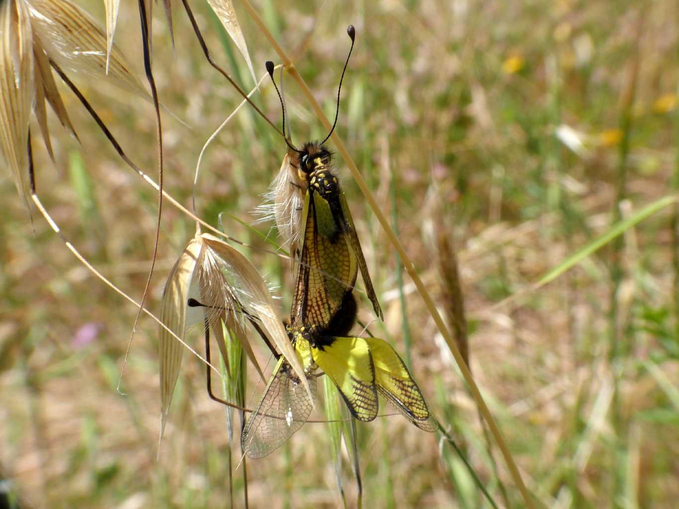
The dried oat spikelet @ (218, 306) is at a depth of 5 in.
